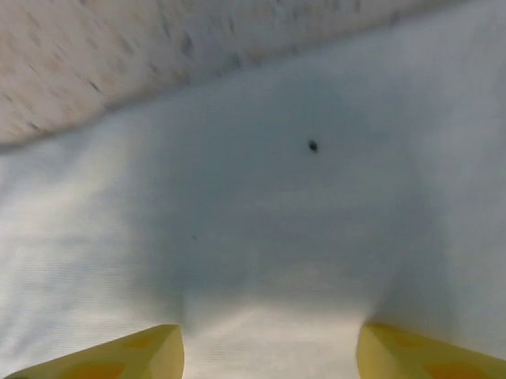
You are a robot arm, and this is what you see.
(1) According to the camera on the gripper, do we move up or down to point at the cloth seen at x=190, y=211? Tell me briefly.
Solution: Shift up, then it points at the cloth seen at x=190, y=211.
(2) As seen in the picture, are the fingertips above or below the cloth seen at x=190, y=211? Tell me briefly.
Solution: The fingertips appear below the cloth seen at x=190, y=211 in the picture.
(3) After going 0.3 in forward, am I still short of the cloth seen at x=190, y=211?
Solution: Yes.
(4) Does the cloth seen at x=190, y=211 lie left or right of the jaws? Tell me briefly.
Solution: left
